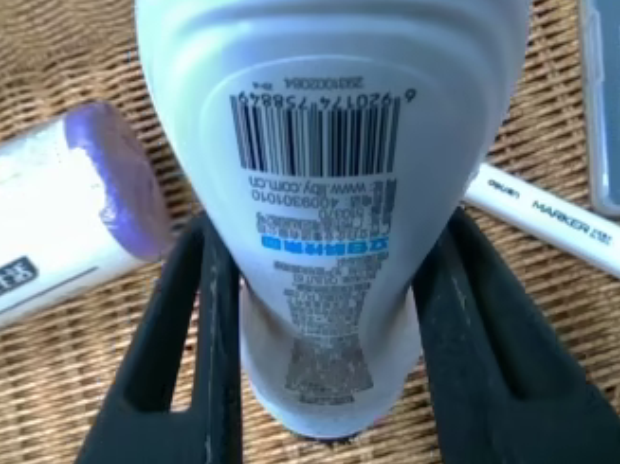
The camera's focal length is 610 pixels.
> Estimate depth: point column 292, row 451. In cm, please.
23.7 cm.
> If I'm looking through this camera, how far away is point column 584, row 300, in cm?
23.5 cm.
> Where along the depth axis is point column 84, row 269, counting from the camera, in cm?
21.5 cm.
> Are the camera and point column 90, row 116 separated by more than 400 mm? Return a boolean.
False
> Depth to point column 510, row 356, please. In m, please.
0.087 m.
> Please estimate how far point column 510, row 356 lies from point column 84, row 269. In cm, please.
16.8 cm.
